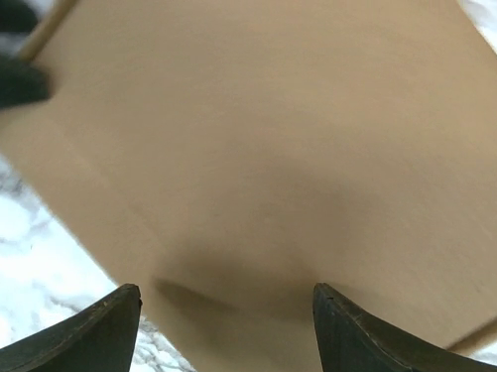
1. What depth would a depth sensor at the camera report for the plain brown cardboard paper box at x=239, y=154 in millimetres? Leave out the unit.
143
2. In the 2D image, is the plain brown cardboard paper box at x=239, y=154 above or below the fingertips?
above
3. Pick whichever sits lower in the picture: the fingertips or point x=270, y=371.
point x=270, y=371
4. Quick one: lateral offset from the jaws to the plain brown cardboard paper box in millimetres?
right by 6
